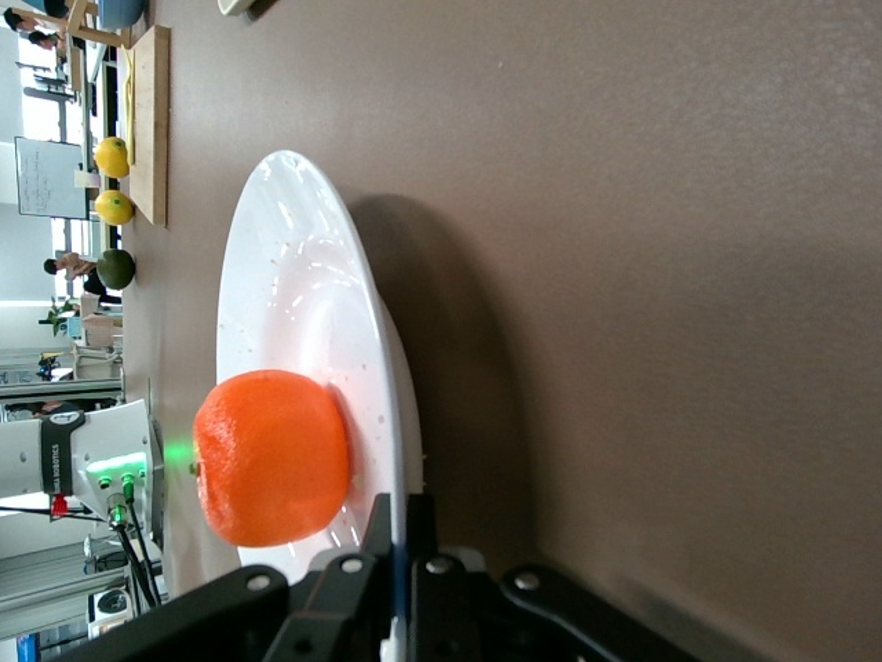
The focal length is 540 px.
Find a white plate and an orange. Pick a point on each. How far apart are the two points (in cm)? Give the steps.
White plate: at (301, 309), depth ≈ 26.3 cm
Orange: at (268, 426), depth ≈ 20.1 cm
Gap in the image plane ≈ 4.7 cm
Depth gap = 26.3 − 20.1 = 6.2 cm
Total distance = √(gap in the image plane² + depth gap²) = √(4.7² + 6.2²) = 7.8 cm
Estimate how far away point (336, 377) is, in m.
0.236
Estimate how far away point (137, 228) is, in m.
1.039
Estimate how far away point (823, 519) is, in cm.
9.0
